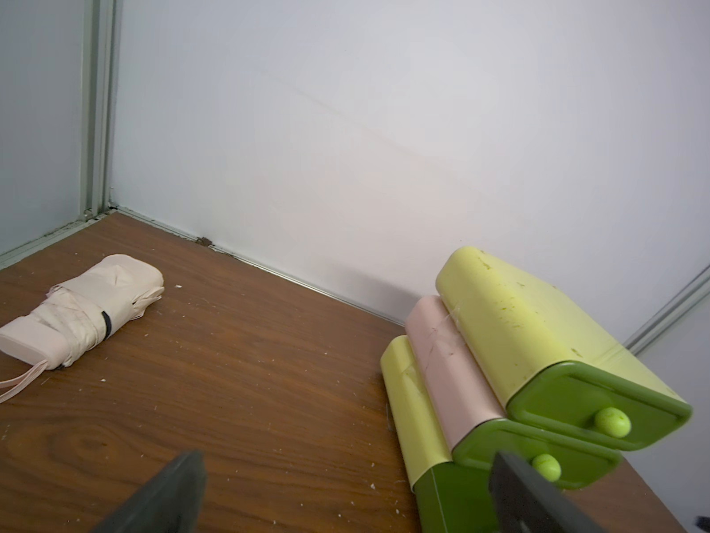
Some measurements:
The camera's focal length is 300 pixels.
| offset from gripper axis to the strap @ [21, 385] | Left 0.258 meters, down 0.085 meters |
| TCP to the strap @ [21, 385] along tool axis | 0.121 meters |
